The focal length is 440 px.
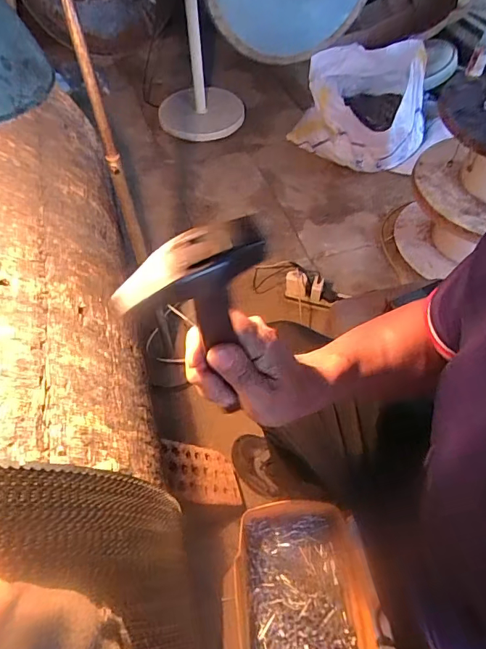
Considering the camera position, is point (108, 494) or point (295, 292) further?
point (295, 292)

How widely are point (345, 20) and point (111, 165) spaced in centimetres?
147.7

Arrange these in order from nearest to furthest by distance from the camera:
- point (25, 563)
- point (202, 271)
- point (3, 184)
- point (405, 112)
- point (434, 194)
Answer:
point (202, 271) → point (25, 563) → point (3, 184) → point (434, 194) → point (405, 112)

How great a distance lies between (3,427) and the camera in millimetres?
337

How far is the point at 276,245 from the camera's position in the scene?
1.294 m

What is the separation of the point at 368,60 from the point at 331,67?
11.4 centimetres

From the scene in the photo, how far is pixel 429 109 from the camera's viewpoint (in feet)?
4.837

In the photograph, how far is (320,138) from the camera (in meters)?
1.442

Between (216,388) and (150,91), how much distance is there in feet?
5.366

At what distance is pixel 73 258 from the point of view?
0.517 metres

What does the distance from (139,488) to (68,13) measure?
1.640 feet

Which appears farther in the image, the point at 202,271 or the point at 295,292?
the point at 295,292

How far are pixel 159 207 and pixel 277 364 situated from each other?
44.80 inches

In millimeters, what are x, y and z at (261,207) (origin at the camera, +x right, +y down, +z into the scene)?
(58, -364, 1376)

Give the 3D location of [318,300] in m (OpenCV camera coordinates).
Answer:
(0.192, -0.060, 1.117)

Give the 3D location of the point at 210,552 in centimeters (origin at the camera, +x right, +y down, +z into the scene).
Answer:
(-6.2, 44.0, 85.0)

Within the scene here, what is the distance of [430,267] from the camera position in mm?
1178

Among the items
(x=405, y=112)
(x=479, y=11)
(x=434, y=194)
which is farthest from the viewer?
(x=479, y=11)

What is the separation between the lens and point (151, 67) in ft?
6.180

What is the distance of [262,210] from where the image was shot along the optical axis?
1.374 meters

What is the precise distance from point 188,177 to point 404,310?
3.655 ft

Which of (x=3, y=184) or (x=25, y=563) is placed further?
(x=3, y=184)

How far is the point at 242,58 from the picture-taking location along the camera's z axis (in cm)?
166.7
